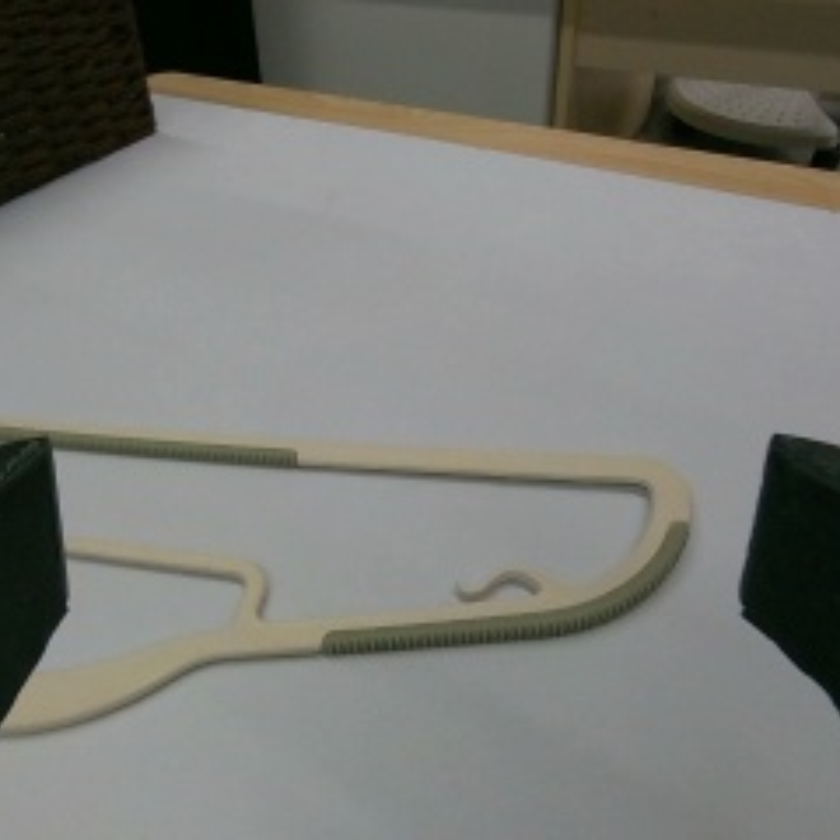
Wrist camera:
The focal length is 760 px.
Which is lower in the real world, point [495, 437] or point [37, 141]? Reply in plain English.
It's point [495, 437].
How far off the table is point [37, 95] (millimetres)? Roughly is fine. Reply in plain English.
It's 56mm up.
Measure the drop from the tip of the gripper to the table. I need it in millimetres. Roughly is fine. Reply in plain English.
The drop is 115mm.
